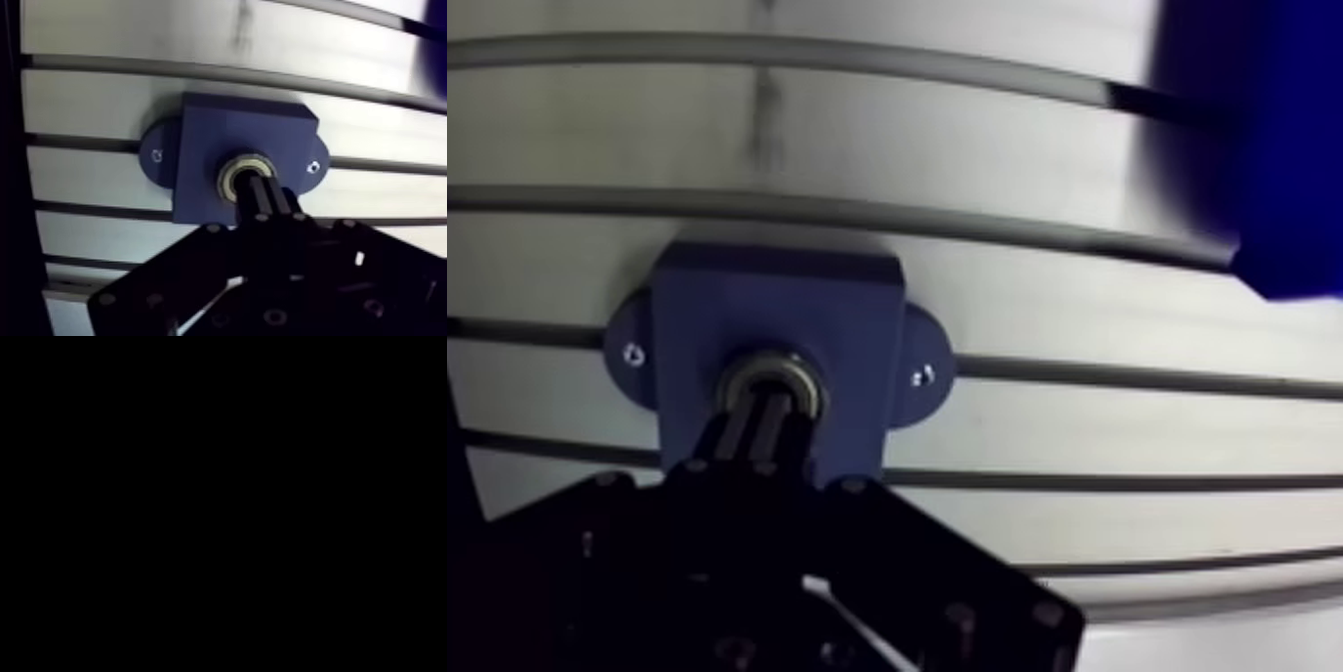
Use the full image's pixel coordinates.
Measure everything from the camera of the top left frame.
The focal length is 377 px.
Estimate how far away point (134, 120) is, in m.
0.218
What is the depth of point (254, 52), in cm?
20.3
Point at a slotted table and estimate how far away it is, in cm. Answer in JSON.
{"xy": [128, 28], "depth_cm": 19.3}
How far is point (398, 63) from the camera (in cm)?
21.0
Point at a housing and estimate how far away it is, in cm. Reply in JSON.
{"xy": [210, 130], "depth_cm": 19.7}
